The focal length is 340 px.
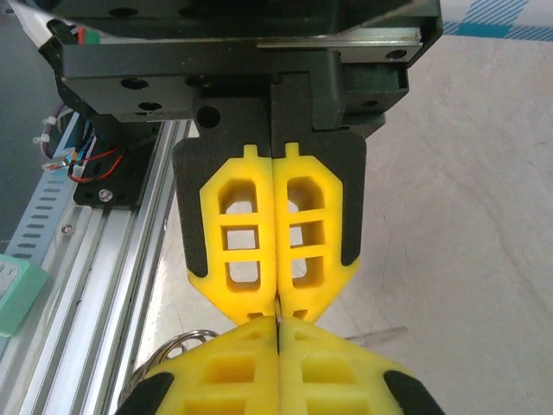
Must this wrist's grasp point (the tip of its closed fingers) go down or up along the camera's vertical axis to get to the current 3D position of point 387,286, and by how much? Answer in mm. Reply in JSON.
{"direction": "down", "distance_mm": 40}

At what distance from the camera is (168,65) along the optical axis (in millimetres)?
86

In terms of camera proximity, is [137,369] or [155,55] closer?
[155,55]

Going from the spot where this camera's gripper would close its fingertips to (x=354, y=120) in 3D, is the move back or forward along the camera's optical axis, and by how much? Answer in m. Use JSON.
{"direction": "forward", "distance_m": 0.037}

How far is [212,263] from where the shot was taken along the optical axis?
0.319ft

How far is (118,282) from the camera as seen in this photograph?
31.9 cm

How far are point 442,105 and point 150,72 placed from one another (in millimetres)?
467

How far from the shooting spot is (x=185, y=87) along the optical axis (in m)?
0.092

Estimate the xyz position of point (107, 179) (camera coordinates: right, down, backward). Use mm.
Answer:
(-178, -32, -366)

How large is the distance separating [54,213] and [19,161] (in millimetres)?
90

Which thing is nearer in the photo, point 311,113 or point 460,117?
point 311,113

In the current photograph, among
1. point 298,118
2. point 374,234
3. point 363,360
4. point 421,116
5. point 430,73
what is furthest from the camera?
point 430,73

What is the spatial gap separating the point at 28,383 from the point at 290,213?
30.3 centimetres

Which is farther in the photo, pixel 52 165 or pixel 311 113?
pixel 52 165

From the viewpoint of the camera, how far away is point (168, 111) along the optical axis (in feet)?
0.346

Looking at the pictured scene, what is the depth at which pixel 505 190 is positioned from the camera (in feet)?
1.272

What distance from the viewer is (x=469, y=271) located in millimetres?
336

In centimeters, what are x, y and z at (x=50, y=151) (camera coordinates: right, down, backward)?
(-26.0, -6.7, -39.4)

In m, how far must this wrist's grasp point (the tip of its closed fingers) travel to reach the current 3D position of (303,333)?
0.014

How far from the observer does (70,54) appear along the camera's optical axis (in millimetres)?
85

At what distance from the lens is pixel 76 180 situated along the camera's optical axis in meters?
0.355

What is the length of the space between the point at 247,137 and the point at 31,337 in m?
0.311

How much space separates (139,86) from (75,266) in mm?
294

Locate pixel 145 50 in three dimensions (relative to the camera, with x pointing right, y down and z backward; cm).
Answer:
(-3.2, -4.0, -8.5)

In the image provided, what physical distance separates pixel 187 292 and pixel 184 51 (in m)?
0.264

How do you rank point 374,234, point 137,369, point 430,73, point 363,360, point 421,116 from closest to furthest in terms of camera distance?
point 363,360
point 137,369
point 374,234
point 421,116
point 430,73

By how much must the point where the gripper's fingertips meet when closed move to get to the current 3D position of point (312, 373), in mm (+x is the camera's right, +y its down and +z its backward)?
(7, -1, 22)
